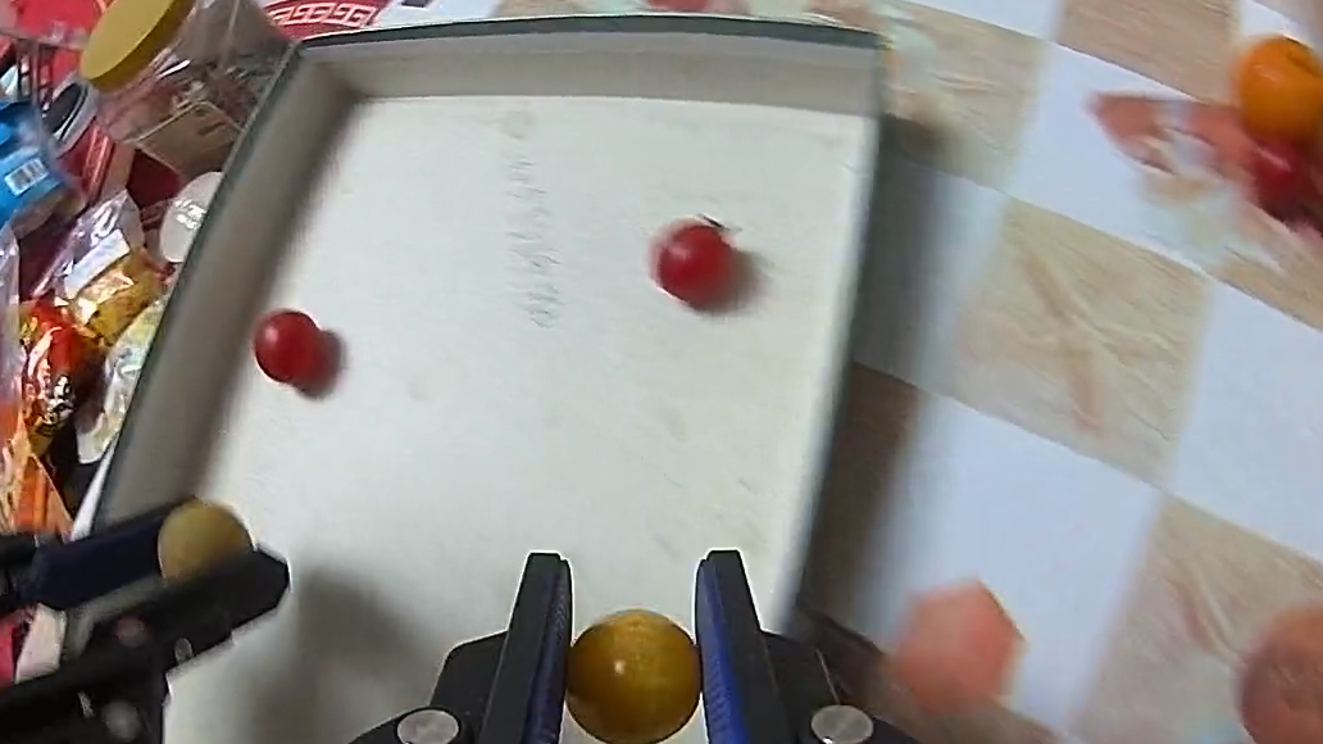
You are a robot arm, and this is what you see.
Looking at this photo, what's the depth of the red cherry tomato at x=694, y=254? Report lengths in m.
0.198
Give me the width of the red cherry tomato at x=694, y=254, please. Report lengths in m.
0.022
